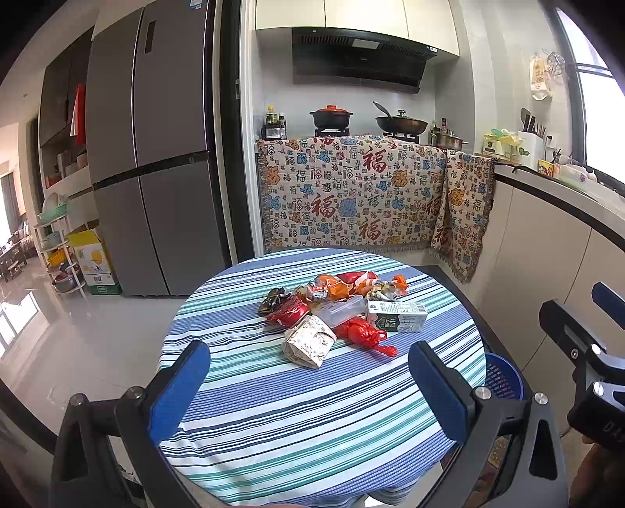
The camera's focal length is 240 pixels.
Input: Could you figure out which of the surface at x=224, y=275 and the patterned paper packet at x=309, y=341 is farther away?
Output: surface at x=224, y=275
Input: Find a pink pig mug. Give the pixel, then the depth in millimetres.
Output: Not in this picture
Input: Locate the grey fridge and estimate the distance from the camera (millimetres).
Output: x=156, y=156, 955 mm
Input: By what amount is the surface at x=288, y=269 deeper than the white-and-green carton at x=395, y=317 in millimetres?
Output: 245
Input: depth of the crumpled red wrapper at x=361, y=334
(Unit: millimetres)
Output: 405
